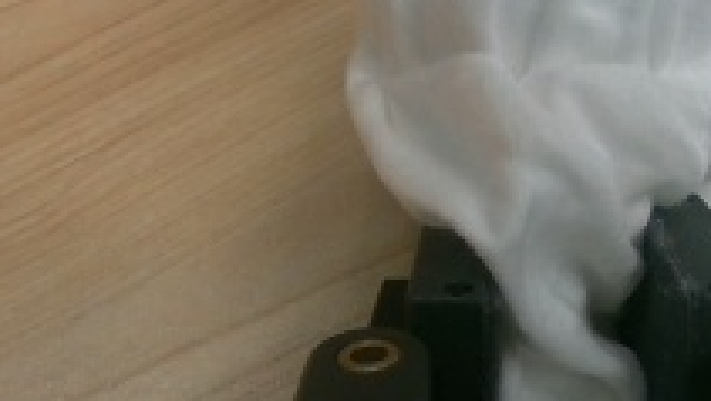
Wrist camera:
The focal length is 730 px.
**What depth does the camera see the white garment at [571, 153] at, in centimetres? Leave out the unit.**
8.4

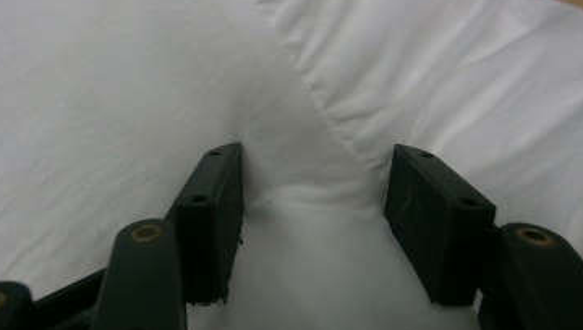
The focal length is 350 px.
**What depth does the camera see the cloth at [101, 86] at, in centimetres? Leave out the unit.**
16.8

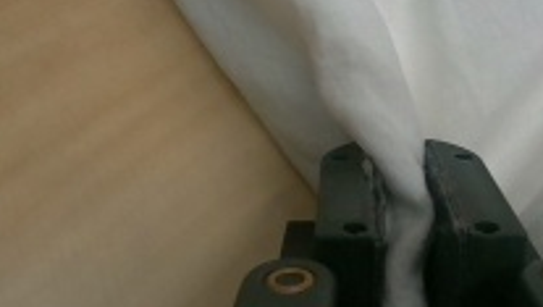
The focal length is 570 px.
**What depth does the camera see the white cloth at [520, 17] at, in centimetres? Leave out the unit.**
13.6

